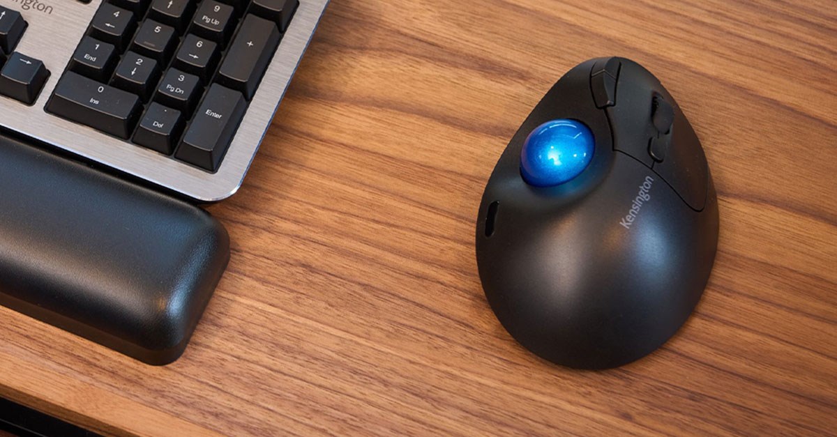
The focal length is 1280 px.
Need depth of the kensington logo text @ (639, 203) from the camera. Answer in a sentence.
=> Relative to the camera, the kensington logo text @ (639, 203) sits at a depth of 51 cm.
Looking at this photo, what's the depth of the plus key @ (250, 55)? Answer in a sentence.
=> The camera sees the plus key @ (250, 55) at a depth of 55 cm.
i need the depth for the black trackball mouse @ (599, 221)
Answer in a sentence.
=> The range from the camera to the black trackball mouse @ (599, 221) is 51 cm.
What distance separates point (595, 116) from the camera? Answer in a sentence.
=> The distance from the camera to point (595, 116) comes out to 54 cm.
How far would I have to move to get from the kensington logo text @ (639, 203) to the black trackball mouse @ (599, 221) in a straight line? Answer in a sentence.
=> distance from the kensington logo text @ (639, 203) to the black trackball mouse @ (599, 221) is roughly 2 cm
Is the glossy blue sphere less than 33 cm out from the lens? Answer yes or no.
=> No
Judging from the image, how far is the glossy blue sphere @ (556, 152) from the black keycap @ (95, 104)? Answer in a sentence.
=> The black keycap @ (95, 104) lies at a distance from the glossy blue sphere @ (556, 152) of about 19 cm.
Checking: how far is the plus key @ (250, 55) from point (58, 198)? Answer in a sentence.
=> The plus key @ (250, 55) and point (58, 198) are 10 cm apart.
